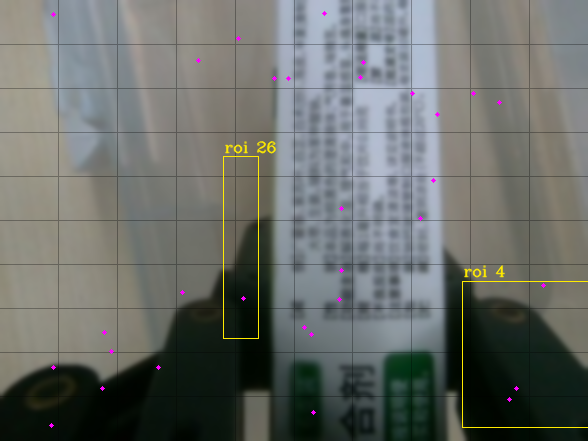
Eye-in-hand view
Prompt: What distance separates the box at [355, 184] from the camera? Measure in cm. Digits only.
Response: 7.0

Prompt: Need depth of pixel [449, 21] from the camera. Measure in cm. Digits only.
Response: 21.5

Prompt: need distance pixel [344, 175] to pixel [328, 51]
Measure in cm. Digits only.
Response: 2.3

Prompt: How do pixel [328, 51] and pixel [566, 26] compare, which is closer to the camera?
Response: pixel [328, 51]

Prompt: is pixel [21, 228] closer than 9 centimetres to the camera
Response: No.

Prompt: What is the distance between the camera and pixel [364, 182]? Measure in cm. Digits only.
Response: 7.0

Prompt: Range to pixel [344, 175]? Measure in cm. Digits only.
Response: 7.0

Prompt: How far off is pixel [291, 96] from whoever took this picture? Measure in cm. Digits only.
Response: 7.1

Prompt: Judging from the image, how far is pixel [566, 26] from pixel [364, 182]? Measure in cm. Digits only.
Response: 22.4

